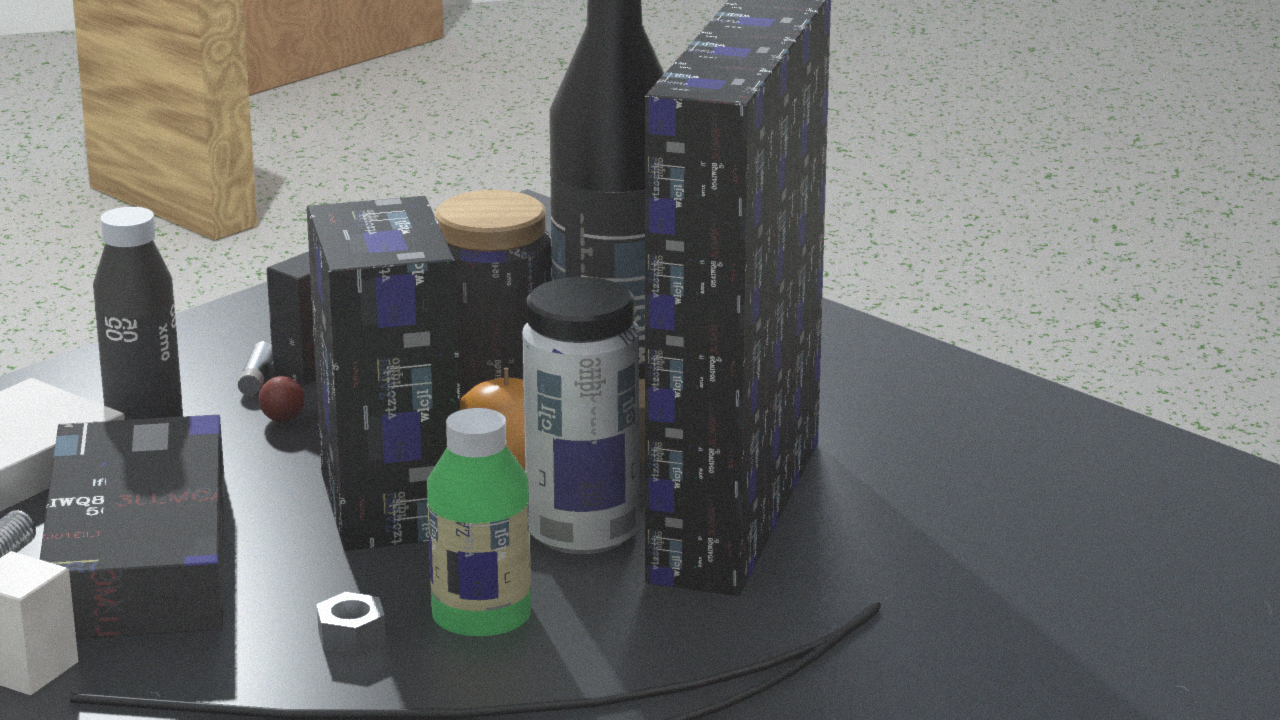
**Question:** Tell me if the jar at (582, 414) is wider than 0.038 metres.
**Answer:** Yes.

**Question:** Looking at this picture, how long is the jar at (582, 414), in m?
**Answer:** 0.15

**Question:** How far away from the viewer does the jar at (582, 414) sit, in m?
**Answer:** 1.43

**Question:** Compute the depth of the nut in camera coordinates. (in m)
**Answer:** 1.37

